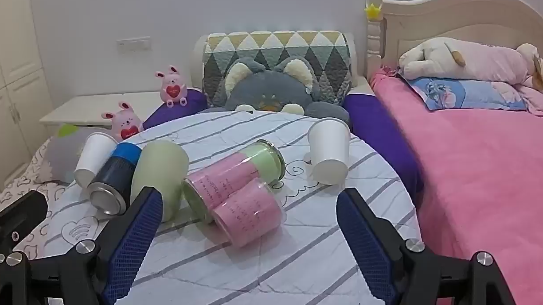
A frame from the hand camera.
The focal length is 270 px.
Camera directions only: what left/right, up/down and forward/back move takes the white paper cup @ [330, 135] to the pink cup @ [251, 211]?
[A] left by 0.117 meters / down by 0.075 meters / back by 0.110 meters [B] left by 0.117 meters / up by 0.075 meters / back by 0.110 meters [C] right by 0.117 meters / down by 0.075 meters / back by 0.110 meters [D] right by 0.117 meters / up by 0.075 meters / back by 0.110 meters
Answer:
[A]
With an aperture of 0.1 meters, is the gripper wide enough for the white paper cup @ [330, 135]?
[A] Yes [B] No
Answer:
[A]
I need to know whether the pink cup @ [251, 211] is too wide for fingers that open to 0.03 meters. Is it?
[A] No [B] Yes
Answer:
[B]
